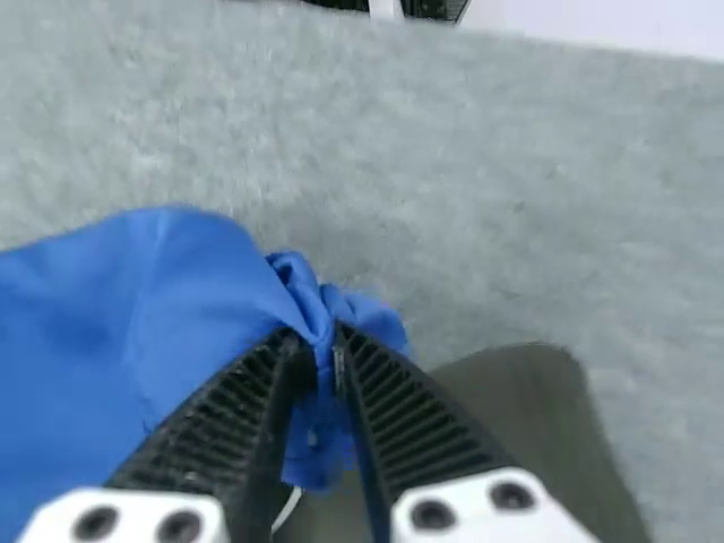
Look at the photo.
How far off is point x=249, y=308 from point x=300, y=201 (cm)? 12.9
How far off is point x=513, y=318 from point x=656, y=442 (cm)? 8.7
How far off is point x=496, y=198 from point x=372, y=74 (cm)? 9.7
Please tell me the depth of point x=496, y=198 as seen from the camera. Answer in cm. 27.7
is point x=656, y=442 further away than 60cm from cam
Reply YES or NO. NO
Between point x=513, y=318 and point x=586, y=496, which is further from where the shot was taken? point x=513, y=318
